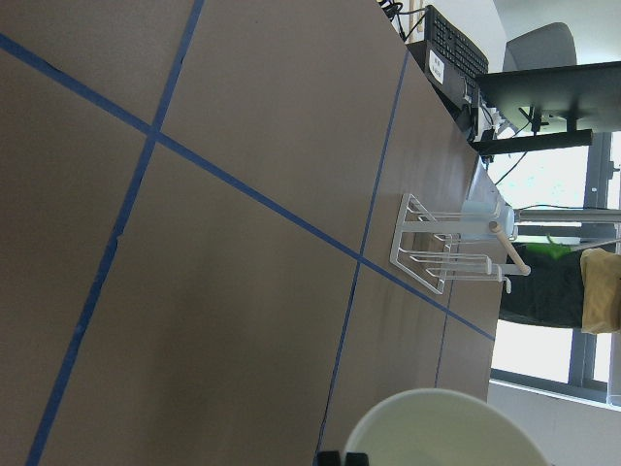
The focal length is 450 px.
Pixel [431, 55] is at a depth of 38.8 inches.
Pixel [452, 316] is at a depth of 41.3 inches.
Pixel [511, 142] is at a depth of 47.3 inches.
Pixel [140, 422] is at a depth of 16.7 inches.
